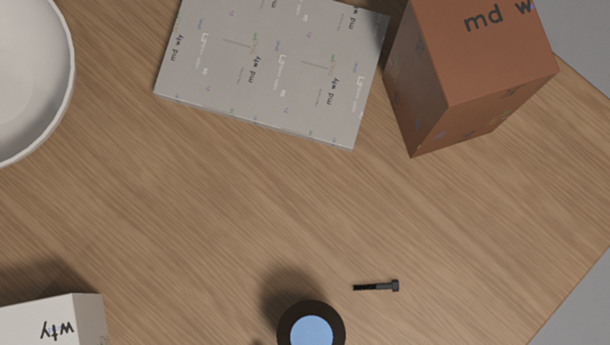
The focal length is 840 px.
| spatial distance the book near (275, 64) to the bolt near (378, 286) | 21 centimeters. |
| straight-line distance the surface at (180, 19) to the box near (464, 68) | 30 centimeters. |
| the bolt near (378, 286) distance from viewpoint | 71 centimeters. |
